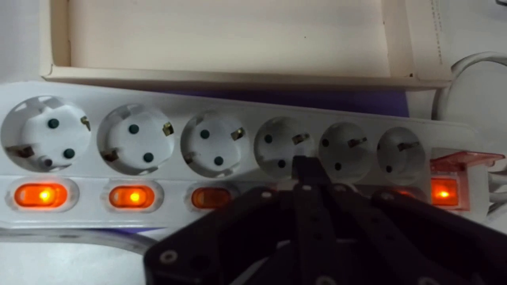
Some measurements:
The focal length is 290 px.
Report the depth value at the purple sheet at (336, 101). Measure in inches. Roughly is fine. The depth is 9 inches.
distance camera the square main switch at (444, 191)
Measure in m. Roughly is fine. Roughly 0.20 metres from the viewpoint.
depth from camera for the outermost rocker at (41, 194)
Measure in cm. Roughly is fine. Maybe 14 centimetres.
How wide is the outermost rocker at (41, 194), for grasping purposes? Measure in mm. Around 14 millimetres, I'd say.
